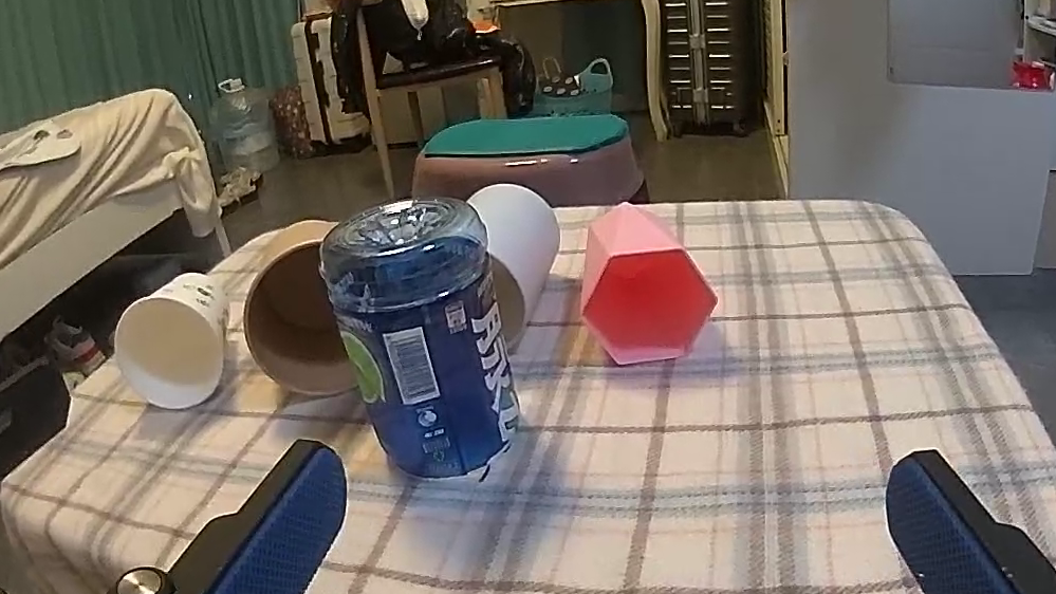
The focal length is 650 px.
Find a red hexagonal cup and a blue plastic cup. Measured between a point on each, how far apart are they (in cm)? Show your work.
Red hexagonal cup: at (647, 297), depth ≈ 32.4 cm
Blue plastic cup: at (422, 339), depth ≈ 24.3 cm
Gap across the image ≈ 9.1 cm
Depth gap = 32.4 - 24.3 = 8.1 cm
Straight-line distance = √(gap across the image² + depth gap²) = √(9.1² + 8.1²) = 12.2 cm
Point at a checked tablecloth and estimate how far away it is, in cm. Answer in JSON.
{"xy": [726, 450], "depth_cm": 27.3}
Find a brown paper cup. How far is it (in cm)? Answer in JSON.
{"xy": [293, 318], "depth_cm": 37.2}
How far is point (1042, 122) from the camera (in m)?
1.171
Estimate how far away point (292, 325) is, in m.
0.372
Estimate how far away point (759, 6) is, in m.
2.339
